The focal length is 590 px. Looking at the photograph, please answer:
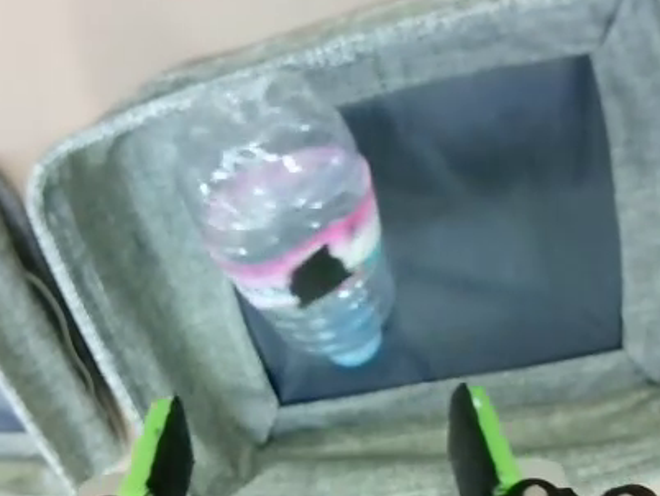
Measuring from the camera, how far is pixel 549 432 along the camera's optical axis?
0.297 m

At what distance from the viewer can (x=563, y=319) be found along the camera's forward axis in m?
0.303

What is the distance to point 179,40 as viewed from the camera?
0.277 meters

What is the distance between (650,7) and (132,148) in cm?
25.2

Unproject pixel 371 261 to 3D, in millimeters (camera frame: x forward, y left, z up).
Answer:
(236, -16, -5)

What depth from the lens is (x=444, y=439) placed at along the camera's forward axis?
313mm

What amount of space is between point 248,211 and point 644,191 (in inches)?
7.63

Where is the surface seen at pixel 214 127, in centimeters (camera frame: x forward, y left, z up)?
(20.3, 3.9, 4.2)

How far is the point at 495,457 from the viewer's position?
4.36 inches

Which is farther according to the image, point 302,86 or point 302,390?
point 302,390

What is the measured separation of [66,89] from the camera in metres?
0.294

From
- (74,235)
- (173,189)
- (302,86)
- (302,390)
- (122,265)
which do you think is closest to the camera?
(302,86)

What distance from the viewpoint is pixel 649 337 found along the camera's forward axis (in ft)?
0.961

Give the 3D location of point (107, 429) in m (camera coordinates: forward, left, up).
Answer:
(0.361, 0.143, -0.117)

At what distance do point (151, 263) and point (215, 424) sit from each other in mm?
99

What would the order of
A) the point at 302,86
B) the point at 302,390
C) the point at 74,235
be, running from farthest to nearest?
the point at 302,390 > the point at 74,235 > the point at 302,86

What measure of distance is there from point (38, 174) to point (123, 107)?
0.043 metres

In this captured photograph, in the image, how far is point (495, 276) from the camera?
0.300 m

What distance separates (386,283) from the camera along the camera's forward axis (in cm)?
28.4

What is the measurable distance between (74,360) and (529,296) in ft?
0.873

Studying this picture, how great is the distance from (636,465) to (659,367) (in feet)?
0.204

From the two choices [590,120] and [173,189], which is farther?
[173,189]

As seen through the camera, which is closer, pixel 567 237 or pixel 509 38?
pixel 509 38
